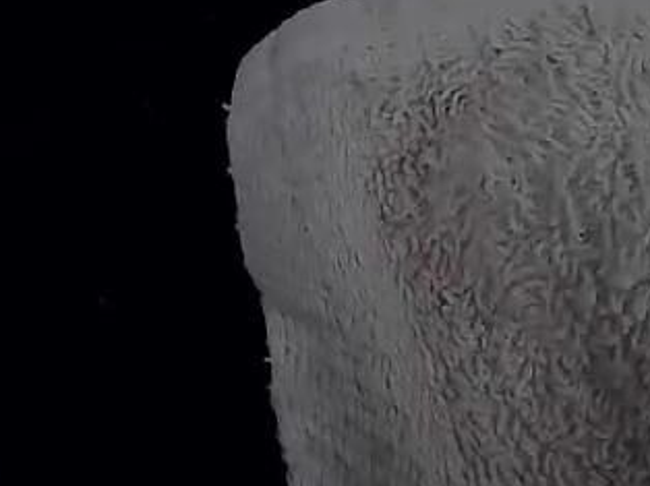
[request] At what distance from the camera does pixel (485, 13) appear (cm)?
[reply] About 14.1 cm.
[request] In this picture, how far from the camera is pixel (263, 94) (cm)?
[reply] Roughly 14.0 cm from the viewpoint.
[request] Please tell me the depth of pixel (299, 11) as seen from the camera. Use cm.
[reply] Close to 14.4 cm.
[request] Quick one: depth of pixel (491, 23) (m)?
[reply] Looks like 0.141 m.
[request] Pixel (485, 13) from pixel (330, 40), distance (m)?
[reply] It comes to 0.020 m.
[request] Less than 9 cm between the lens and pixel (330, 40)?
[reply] No.
